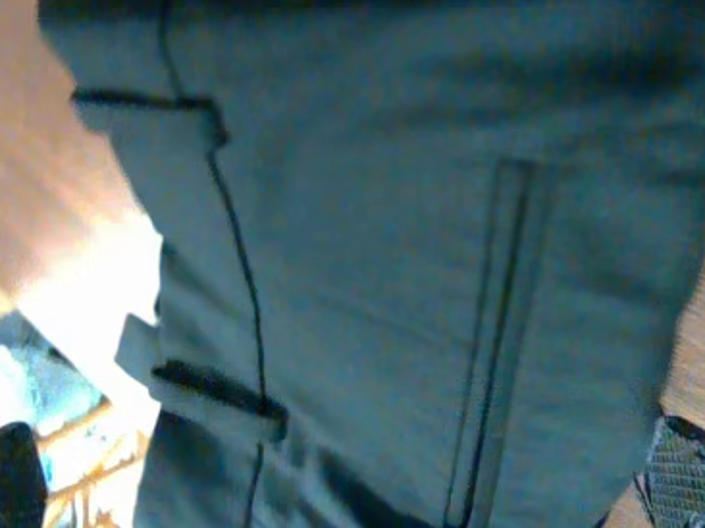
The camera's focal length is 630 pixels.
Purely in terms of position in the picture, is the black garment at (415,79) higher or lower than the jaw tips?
higher
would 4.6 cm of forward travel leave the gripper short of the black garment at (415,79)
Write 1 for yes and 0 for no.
1
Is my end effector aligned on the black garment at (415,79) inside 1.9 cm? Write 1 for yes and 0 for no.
0
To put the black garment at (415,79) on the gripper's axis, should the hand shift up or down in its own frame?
up
